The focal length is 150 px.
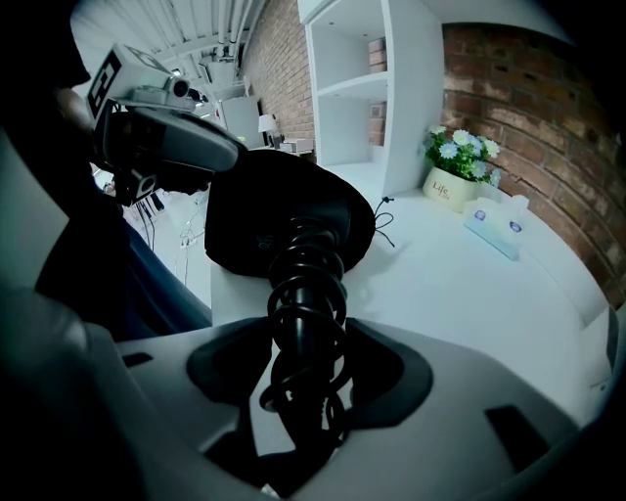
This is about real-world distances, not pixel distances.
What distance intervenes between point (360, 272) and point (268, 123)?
1747 mm

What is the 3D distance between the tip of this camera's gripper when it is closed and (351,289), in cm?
7.7

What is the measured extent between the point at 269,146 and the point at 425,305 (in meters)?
2.074

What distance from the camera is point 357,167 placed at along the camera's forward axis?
0.469m

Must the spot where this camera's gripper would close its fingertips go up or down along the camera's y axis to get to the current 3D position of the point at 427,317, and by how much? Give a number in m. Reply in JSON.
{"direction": "down", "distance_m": 0.025}

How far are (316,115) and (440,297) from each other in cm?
55.3

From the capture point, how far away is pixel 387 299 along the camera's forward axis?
0.486 ft

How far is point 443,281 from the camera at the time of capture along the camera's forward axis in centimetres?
15.3

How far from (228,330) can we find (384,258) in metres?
0.192

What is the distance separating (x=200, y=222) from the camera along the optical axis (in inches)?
62.27

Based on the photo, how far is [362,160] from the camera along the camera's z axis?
1.736 ft

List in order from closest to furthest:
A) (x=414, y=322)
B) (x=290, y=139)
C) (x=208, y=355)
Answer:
(x=208, y=355) → (x=414, y=322) → (x=290, y=139)

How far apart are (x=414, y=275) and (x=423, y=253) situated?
0.048m

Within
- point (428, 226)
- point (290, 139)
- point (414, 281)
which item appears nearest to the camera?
point (414, 281)

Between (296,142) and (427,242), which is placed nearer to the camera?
(427,242)

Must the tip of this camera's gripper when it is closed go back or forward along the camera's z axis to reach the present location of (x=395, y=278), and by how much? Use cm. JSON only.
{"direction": "forward", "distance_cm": 6.0}

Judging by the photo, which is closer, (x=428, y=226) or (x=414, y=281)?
(x=414, y=281)

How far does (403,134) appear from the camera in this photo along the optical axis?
0.754 ft

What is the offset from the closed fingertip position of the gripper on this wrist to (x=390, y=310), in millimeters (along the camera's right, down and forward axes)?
(91, 16, 33)

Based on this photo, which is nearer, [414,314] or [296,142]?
[414,314]

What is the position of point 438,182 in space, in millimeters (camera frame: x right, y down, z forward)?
(300, -150, 270)

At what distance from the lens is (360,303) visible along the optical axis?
0.489 feet

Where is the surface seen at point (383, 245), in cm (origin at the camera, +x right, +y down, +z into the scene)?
(10.8, -0.1, 20.8)

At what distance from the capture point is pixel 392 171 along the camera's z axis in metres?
0.280

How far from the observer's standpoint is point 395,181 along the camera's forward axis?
0.990 ft

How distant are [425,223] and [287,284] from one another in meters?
0.280

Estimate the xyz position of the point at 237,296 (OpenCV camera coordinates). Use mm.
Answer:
(-91, 61, 162)
